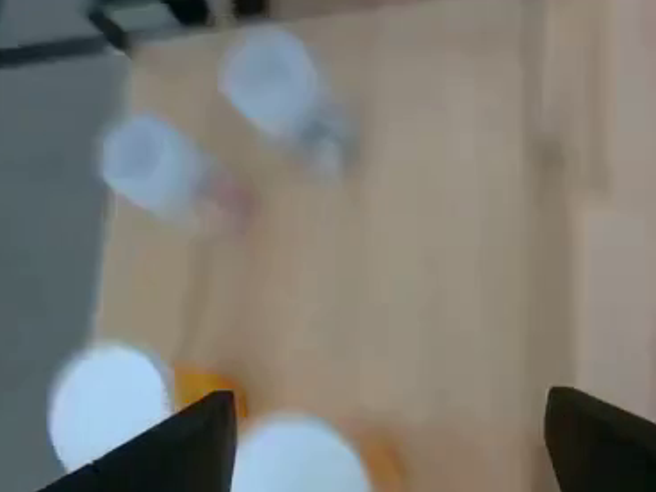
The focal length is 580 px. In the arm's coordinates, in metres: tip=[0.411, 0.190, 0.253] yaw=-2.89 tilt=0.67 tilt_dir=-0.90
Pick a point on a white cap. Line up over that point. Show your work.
White cap: pixel (111, 401)
Spot straight below the gripper: (458, 441)
Gap right in the image: about -0.099 m
Gap up in the image: about 0.011 m
Image right, in the arm's axes = (cos(yaw), sin(yaw)) = (cos(-2.89), sin(-2.89)) = (-0.969, -0.249)
Image up, in the arm's axes = (-sin(yaw), cos(yaw)) = (0.249, -0.969)
Move = gap right * image right + gap up * image up = -0.099 * (-0.969, -0.249) + 0.011 * (0.249, -0.969) = (0.099, 0.014) m
New position = tip + move = (0.411, 0.190) + (0.099, 0.014) = (0.510, 0.204) m
Distance to move = sqrt(0.099^2 + 0.014^2) = 0.100 m
Lined up before the move (within 0.02 m)? 0.100 >= 0.02, so no
